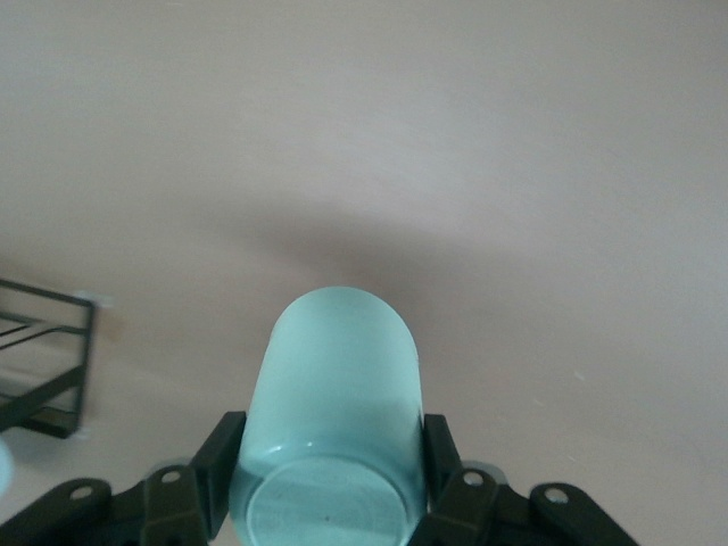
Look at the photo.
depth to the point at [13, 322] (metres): 0.39
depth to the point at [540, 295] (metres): 0.37
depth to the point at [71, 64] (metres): 0.35
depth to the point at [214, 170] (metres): 0.36
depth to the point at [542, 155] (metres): 0.35
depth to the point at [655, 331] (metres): 0.37
